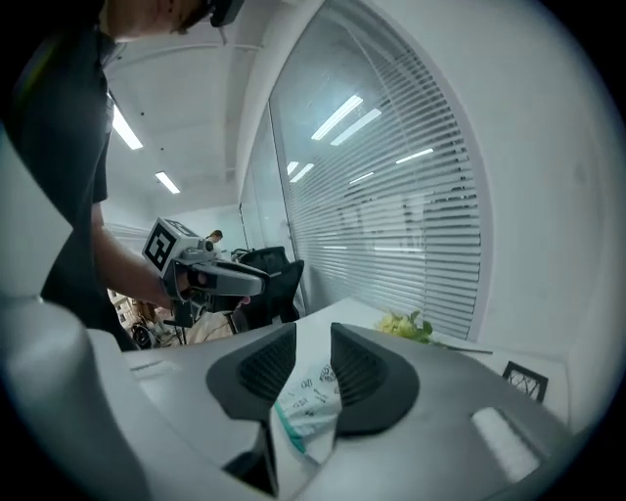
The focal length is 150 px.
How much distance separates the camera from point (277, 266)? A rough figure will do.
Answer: 86 cm
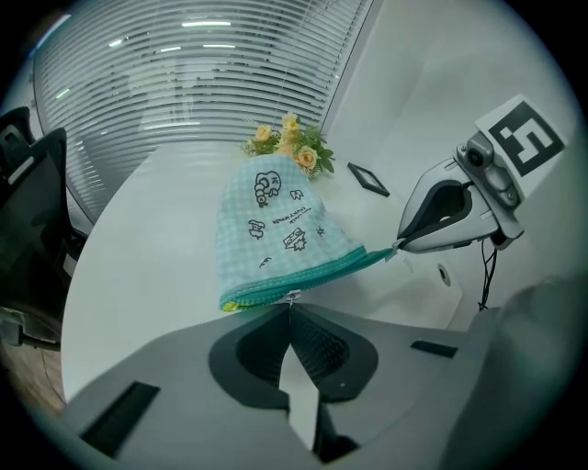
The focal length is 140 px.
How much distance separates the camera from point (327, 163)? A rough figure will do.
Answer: 31 cm
